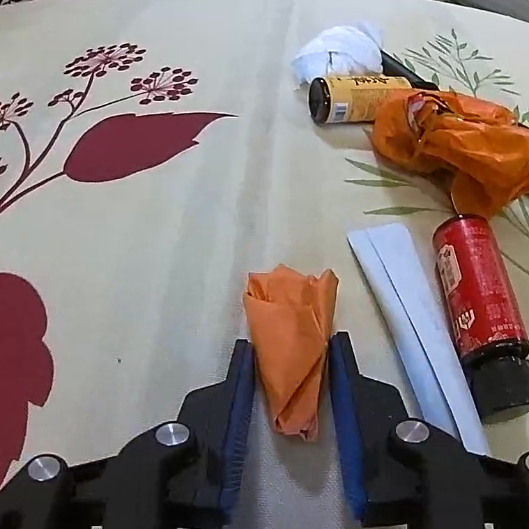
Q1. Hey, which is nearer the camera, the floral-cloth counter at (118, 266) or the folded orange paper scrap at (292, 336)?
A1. The folded orange paper scrap

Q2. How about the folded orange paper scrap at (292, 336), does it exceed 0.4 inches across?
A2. Yes

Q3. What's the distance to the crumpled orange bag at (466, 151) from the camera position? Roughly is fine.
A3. 5 inches

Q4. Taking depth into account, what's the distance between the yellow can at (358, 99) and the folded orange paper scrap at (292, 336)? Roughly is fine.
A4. 5 inches

